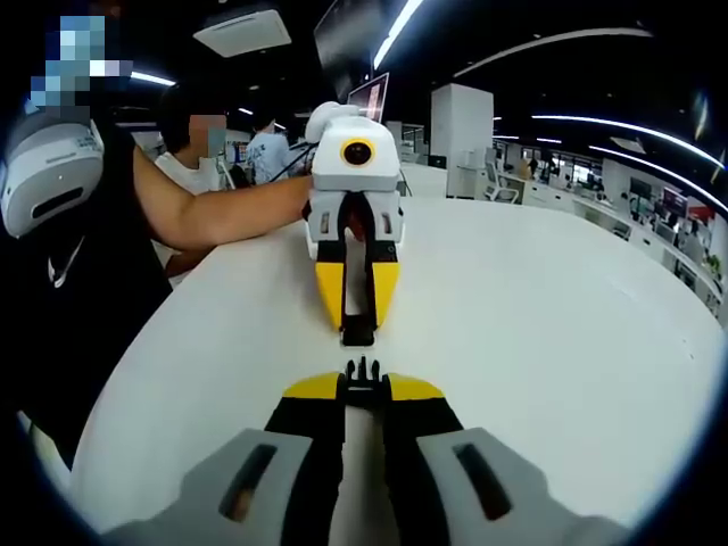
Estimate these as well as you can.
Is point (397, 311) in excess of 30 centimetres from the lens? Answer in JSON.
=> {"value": false}
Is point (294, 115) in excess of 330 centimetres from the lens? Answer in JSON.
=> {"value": true}
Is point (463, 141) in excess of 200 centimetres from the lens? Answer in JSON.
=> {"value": true}
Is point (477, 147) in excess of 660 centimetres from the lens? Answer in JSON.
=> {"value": false}
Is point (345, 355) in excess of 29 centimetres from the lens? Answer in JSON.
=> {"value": false}
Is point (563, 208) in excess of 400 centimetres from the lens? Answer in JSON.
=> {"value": false}
